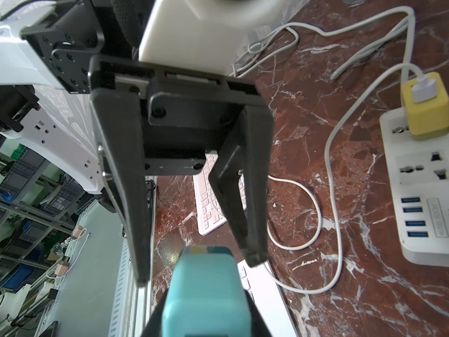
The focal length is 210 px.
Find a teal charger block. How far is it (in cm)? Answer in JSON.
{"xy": [205, 307], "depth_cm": 6.0}
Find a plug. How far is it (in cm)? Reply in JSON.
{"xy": [424, 95], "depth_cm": 18.1}
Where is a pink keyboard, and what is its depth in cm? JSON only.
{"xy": [209, 215], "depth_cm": 40.4}
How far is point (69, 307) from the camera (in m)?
0.619
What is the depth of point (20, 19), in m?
0.191
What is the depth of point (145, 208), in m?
0.090
